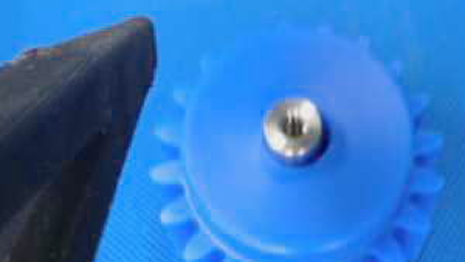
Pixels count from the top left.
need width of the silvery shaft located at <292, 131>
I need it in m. 0.012
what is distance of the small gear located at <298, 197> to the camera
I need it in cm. 20.2
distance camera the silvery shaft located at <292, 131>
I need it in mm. 204
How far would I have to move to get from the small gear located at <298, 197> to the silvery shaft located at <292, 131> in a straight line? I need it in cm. 1.3
